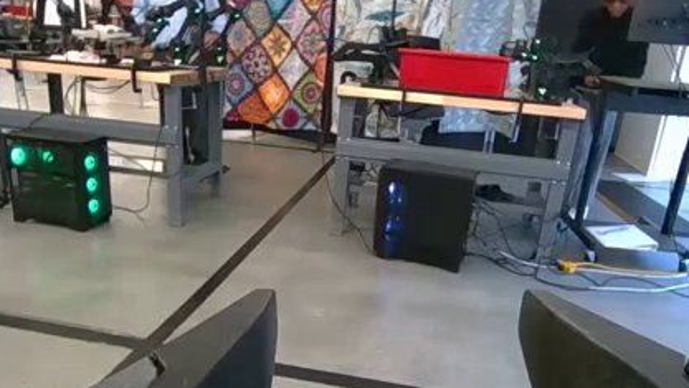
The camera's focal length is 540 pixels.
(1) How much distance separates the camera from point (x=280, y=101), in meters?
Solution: Its depth is about 5.35 m.
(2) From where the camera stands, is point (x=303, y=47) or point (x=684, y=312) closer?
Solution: Going with point (x=684, y=312).
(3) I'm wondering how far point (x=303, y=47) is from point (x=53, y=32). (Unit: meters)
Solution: 2.51 m
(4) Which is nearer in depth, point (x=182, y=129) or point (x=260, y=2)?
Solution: It's point (x=182, y=129).
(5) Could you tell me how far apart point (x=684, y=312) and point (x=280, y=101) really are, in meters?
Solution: They're about 3.94 m apart.
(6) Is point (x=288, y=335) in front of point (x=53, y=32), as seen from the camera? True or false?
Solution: True.
